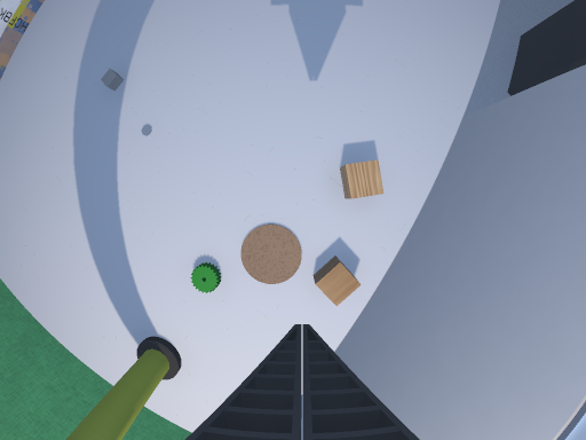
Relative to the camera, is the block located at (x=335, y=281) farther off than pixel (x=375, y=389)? Nope.
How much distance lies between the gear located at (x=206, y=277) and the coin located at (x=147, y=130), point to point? Roughly 26.9 cm.
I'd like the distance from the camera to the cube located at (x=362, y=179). Roughly 37.6 cm.
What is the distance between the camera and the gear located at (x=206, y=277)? Roughly 41.5 cm.
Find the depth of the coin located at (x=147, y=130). Roughly 41.6 cm.
